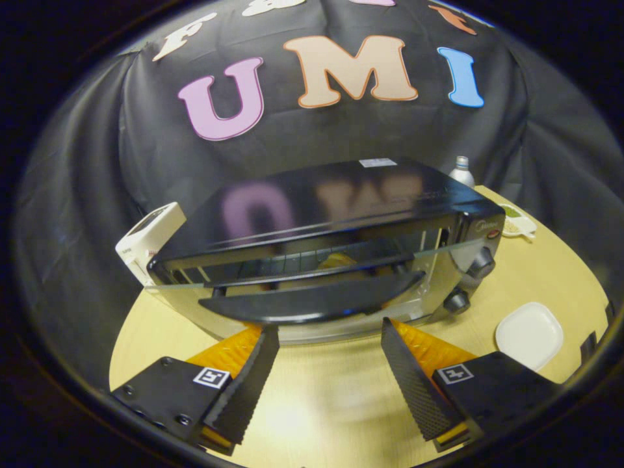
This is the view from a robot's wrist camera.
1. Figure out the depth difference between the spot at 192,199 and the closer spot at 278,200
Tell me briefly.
About 18.6 inches.
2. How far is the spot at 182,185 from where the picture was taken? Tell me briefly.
It's about 25.9 inches away.
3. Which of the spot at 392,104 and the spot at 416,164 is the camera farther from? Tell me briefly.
I'd go with the spot at 392,104.
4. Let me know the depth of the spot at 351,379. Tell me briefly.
The camera is 7.9 inches from the spot at 351,379.
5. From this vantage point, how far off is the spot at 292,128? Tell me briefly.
Roughly 21.8 inches.
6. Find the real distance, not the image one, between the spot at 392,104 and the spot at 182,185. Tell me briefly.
I'd say 29.9 inches.
